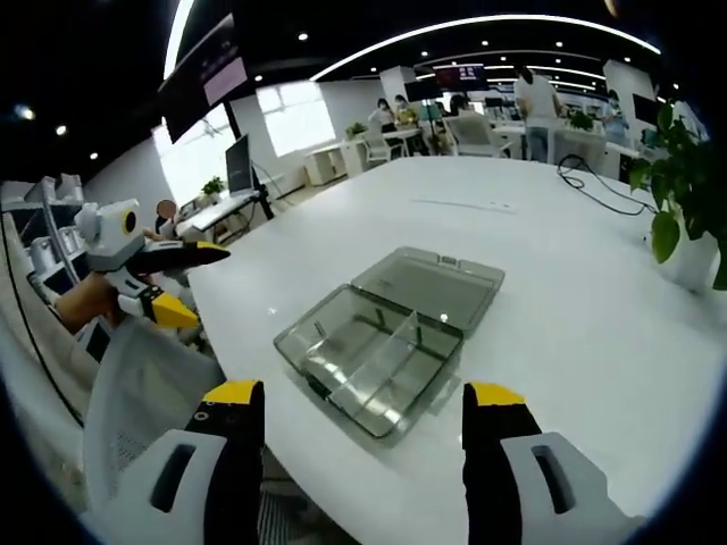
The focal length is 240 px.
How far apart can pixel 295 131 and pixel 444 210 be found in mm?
5131

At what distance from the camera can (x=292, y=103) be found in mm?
4062

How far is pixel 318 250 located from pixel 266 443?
381 mm

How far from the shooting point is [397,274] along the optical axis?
0.312 m

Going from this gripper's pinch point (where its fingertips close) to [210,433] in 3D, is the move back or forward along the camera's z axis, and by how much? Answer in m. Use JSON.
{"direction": "back", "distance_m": 0.046}

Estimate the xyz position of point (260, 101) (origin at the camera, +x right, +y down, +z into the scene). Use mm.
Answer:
(-2147, -3637, 3649)

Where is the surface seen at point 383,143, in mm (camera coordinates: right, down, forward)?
(279, -1958, 3133)

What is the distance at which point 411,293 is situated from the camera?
27.5 centimetres

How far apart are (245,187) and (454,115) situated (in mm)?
1834

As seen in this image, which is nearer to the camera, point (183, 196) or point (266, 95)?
point (183, 196)

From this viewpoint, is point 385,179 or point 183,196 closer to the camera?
point 385,179

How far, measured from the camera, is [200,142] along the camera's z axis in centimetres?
317.5

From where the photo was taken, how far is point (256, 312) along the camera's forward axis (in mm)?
369

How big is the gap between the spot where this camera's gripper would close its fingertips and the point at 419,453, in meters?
0.096

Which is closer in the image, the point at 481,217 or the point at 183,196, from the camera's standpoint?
the point at 481,217

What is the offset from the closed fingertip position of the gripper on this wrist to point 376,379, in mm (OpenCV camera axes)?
(8, 38, 91)

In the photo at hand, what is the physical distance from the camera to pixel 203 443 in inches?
2.75

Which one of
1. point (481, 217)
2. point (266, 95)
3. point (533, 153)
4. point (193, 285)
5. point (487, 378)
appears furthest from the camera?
point (266, 95)

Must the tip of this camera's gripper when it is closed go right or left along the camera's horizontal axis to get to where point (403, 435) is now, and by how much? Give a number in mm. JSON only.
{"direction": "right", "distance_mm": 30}

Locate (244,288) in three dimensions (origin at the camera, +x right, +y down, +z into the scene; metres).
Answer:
(-0.244, 0.025, 0.448)

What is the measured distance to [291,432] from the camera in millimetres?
192

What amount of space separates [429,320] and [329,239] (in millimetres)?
359

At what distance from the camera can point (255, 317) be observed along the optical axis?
1.179ft

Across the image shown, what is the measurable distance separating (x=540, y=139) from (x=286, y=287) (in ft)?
7.687

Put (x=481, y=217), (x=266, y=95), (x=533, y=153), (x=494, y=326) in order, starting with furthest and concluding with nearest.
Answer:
(x=266, y=95) > (x=533, y=153) > (x=481, y=217) > (x=494, y=326)

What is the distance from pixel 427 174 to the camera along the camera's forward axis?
0.791 metres

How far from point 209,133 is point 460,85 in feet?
13.894
